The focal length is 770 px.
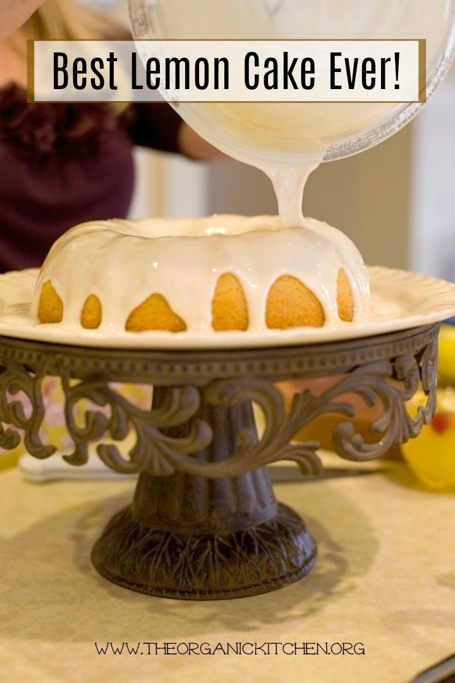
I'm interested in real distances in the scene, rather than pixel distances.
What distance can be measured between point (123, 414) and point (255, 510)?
0.22 meters

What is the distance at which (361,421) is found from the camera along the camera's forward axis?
3.06ft

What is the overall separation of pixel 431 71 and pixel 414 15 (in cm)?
5

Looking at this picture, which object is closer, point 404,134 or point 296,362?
point 296,362

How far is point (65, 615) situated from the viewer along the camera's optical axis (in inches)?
26.1

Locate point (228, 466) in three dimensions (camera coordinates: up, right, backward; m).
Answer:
(-0.09, 0.00, -0.58)

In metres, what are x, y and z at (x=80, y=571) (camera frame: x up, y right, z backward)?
(-0.22, -0.14, -0.74)

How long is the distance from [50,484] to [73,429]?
376 mm

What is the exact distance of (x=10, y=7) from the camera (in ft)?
2.24

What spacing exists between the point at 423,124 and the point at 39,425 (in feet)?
4.92

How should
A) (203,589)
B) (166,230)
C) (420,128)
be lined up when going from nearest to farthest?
(203,589), (166,230), (420,128)

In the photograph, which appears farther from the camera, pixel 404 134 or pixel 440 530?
pixel 404 134

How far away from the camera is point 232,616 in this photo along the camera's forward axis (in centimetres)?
66

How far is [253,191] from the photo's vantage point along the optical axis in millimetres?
2135

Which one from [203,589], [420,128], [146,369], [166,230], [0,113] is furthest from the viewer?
[420,128]

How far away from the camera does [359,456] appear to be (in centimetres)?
62

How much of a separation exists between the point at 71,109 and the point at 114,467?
77 cm

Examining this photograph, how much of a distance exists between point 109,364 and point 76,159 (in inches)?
29.4

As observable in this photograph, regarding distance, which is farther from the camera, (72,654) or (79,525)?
(79,525)

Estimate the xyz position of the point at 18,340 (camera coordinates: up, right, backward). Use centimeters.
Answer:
(0, -17, -61)

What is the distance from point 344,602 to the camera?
2.22 feet

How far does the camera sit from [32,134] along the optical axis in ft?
3.73

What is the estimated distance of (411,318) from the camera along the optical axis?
60 centimetres
